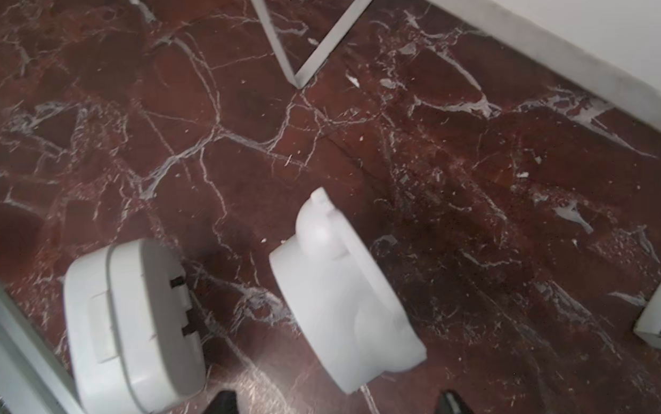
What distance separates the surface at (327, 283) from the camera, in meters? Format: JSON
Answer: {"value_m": 0.16}
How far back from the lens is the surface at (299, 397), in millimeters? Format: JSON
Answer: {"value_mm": 242}
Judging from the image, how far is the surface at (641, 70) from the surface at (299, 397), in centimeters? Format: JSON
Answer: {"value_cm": 24}
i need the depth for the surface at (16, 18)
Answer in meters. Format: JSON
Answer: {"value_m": 0.36}
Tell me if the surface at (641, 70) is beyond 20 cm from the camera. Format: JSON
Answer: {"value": false}
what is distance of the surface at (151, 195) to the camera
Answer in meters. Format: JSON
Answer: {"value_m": 0.29}
